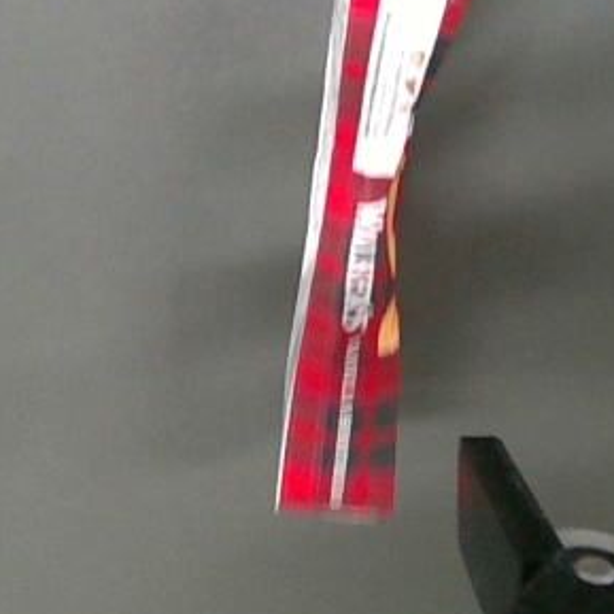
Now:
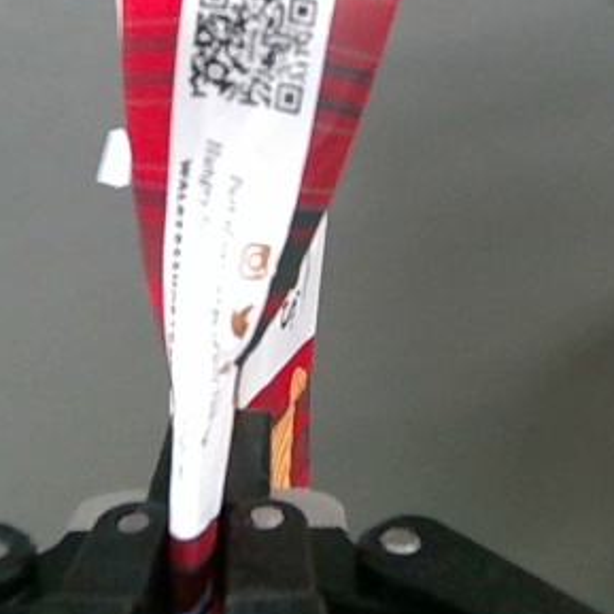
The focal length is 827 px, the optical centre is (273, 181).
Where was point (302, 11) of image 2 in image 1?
moved
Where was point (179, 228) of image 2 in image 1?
moved
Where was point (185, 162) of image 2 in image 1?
moved
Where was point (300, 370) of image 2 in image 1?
moved
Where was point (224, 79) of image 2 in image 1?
moved
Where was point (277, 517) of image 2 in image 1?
on the gripper
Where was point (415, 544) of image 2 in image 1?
on the gripper
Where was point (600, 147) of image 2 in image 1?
out of view
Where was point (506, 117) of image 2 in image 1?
out of view
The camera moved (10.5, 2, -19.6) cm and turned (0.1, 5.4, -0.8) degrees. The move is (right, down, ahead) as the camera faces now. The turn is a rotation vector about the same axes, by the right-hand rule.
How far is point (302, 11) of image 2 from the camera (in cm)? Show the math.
Same point in image 1: it moved, so can't triangulate
Depth ≈ 10.5 cm
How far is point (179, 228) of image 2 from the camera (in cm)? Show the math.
Same point in image 1: it moved, so can't triangulate
Depth ≈ 10.7 cm
